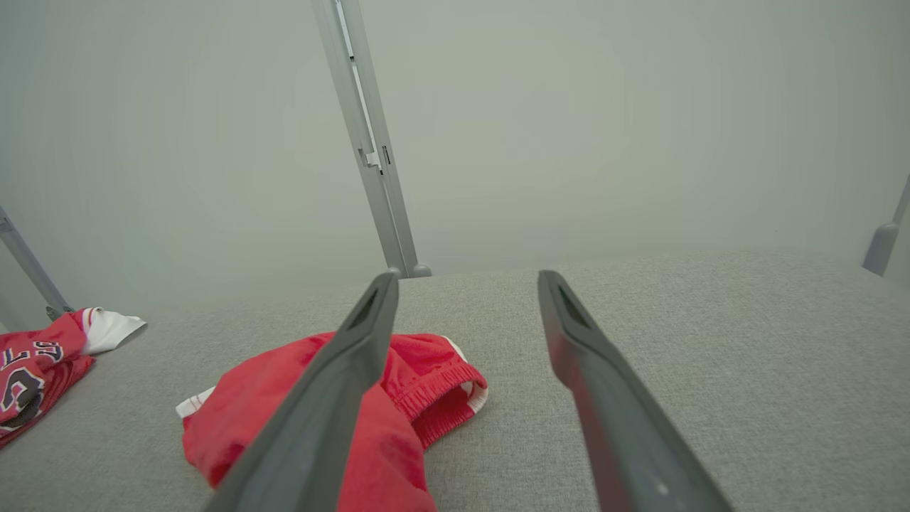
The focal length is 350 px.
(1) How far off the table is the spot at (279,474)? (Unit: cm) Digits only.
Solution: 16.0
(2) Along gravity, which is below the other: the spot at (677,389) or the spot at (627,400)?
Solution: spot at (677,389)
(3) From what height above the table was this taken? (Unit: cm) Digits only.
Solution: 20.9
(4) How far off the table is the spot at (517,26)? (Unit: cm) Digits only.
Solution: 29.8
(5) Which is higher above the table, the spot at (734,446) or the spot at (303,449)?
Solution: spot at (303,449)
